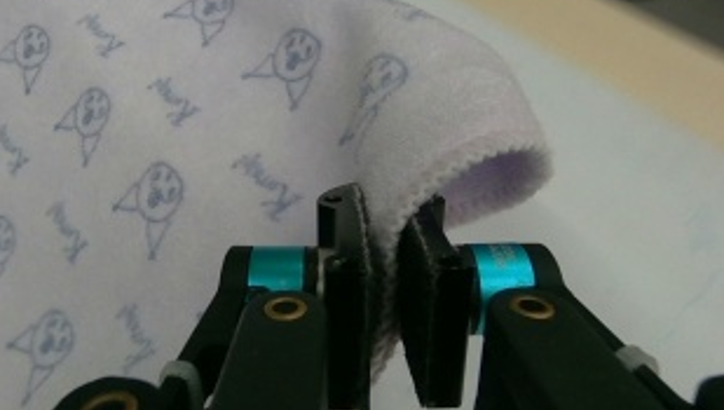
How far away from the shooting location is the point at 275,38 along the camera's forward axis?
0.181m

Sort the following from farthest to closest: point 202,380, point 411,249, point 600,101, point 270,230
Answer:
point 600,101 > point 270,230 > point 411,249 > point 202,380

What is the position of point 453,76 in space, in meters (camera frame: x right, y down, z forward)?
(0.021, -0.030, 0.120)

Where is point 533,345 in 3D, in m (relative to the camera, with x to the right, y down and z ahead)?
(0.021, 0.017, 0.064)

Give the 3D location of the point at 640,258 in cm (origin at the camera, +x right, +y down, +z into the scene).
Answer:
(10.4, 2.0, 19.8)

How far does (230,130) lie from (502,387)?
138 millimetres

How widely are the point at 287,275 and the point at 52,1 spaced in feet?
0.651

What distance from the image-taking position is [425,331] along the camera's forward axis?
0.266 ft

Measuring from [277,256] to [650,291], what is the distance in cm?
16.1

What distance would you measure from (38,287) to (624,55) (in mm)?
275

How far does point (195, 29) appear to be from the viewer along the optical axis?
0.639 ft

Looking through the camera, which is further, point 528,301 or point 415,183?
point 415,183

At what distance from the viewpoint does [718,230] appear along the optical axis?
203 millimetres

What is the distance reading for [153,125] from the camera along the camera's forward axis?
18.4 centimetres

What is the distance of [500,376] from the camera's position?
0.070 metres

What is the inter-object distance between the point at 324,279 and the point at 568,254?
0.479 ft

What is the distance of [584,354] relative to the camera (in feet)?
0.207

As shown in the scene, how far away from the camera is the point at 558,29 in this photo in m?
0.263

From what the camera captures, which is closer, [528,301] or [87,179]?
[528,301]

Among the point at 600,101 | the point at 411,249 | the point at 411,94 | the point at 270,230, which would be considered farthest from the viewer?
the point at 600,101

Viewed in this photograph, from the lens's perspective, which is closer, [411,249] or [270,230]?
[411,249]

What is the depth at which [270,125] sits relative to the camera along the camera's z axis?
17.5 centimetres

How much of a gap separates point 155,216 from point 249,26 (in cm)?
7.8
